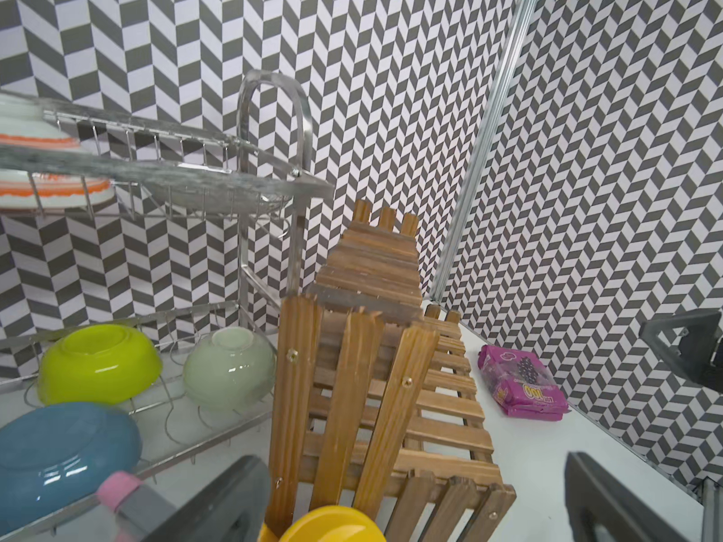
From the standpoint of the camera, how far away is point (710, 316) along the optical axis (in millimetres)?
245

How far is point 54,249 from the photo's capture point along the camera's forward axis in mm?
424

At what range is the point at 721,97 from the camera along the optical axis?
467mm

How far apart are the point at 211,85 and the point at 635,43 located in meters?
0.752

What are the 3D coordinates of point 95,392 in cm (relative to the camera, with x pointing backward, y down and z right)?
(-36.0, 12.8, -29.3)

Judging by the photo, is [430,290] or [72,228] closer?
[72,228]

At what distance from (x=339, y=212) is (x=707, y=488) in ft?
2.778

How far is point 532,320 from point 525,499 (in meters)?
0.440

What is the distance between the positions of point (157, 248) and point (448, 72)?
646mm

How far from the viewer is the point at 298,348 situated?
20.1cm

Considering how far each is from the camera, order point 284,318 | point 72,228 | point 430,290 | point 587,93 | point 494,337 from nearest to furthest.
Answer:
1. point 284,318
2. point 72,228
3. point 587,93
4. point 494,337
5. point 430,290

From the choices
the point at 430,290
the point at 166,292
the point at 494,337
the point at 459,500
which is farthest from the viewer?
the point at 430,290

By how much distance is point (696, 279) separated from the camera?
499mm

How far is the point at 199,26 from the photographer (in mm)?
421

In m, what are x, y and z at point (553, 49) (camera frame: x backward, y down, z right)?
(-0.663, -0.463, 0.431)

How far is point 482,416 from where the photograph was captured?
12.61 inches

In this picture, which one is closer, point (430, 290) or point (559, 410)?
point (559, 410)

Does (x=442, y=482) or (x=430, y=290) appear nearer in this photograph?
(x=442, y=482)

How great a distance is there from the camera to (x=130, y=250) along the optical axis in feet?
1.541

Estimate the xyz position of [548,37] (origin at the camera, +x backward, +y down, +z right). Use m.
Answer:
(-0.669, -0.490, 0.422)

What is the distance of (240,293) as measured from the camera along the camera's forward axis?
1.809 ft

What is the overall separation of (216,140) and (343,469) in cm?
42.4

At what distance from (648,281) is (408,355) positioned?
65.1 cm
